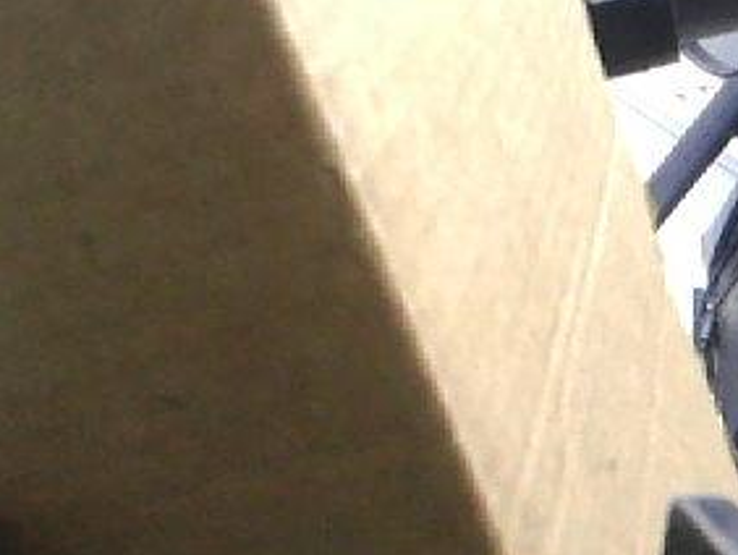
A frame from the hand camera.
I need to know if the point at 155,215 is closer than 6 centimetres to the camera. No.
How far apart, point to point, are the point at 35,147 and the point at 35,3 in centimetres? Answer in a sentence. It comes to 1.1 centimetres.
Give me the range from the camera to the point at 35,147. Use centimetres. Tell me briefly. About 10.0 centimetres.
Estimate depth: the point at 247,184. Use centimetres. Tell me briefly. About 9.9 centimetres.
